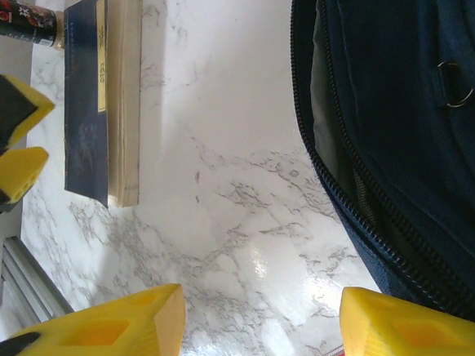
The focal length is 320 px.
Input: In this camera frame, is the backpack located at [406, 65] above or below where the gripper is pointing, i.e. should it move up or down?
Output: up
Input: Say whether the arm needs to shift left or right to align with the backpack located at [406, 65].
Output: right
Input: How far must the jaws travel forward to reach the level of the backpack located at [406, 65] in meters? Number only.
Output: 0.056
